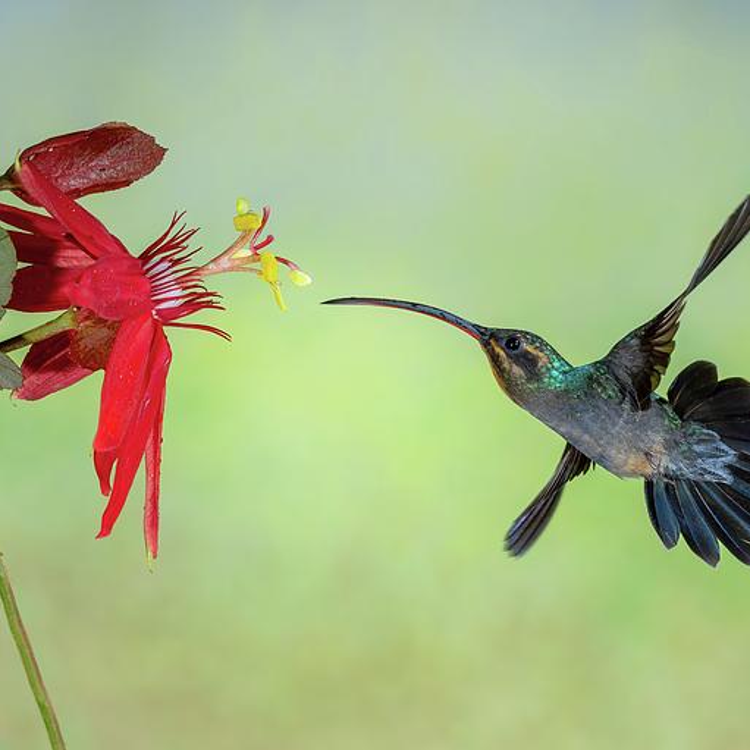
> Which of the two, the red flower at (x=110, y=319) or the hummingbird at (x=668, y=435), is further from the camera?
the hummingbird
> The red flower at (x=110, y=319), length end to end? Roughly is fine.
8 cm
